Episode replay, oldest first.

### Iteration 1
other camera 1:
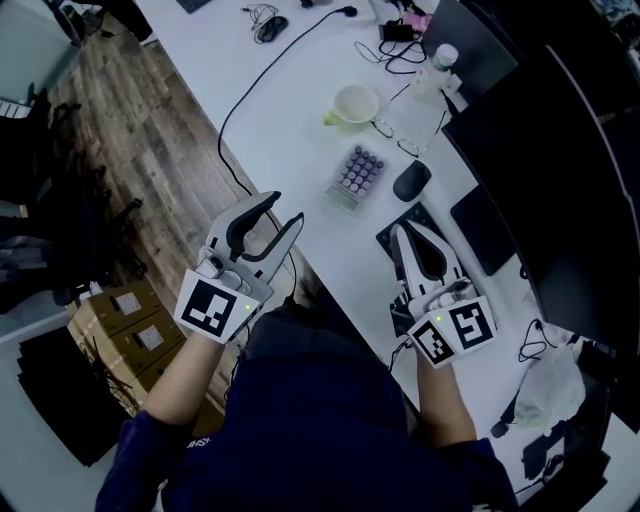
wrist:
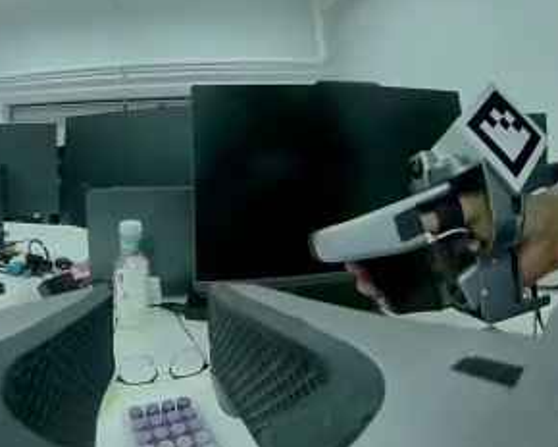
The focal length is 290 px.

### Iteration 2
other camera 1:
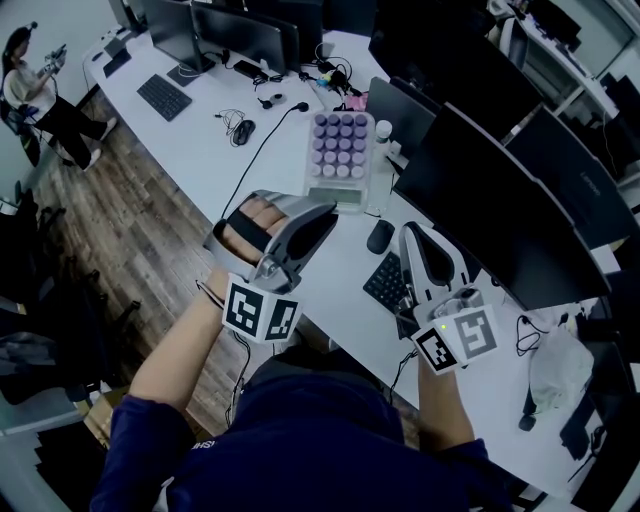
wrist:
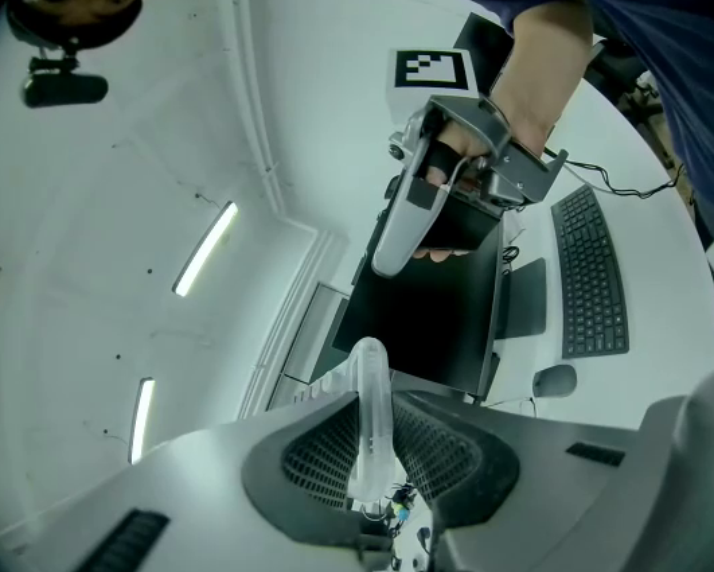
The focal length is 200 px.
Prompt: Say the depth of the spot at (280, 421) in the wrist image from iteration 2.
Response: The depth is 6.5 centimetres.

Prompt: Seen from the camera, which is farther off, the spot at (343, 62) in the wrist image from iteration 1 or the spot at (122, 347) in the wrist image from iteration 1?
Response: My answer is the spot at (343, 62) in the wrist image from iteration 1.

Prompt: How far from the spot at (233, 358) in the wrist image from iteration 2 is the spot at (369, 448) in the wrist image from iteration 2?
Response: roughly 353.9 centimetres

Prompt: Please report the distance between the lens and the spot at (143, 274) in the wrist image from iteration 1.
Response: That's 48.4 centimetres.

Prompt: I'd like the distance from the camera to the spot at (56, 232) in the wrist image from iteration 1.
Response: I'd estimate 95.2 centimetres.

